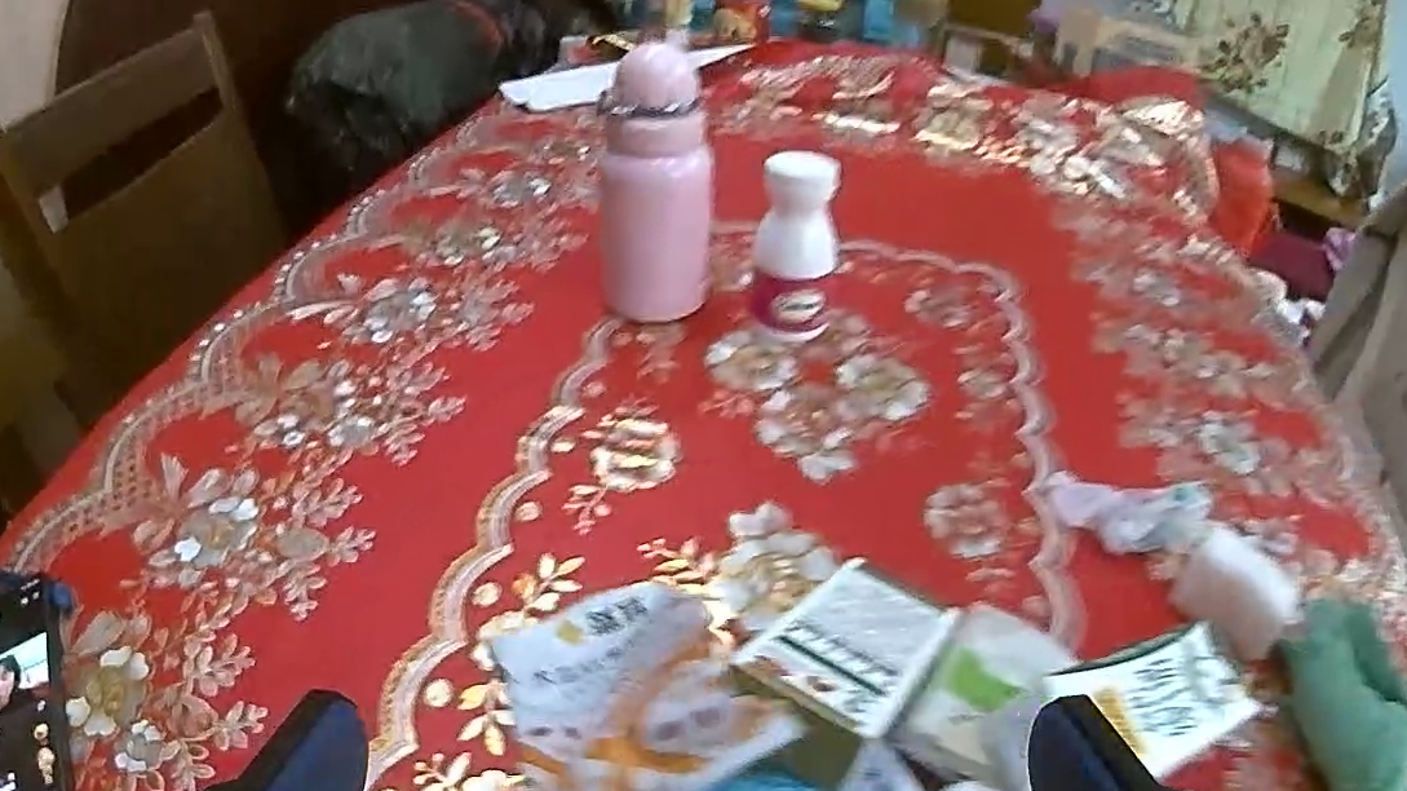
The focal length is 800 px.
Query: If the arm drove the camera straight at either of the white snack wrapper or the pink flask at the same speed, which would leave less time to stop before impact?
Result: the white snack wrapper
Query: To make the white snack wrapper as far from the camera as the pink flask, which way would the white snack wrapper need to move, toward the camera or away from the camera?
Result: away from the camera
